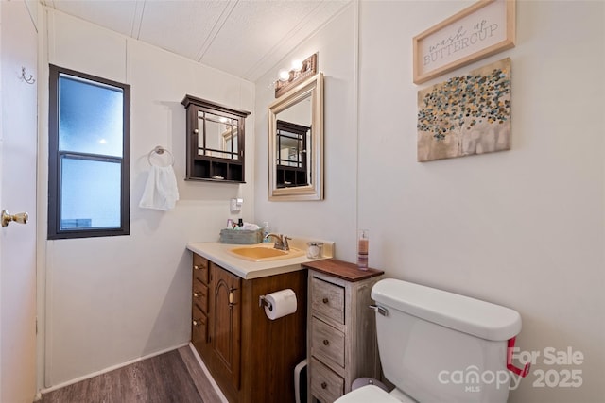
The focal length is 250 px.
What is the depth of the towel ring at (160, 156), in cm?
199.5
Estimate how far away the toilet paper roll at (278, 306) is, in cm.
131.2
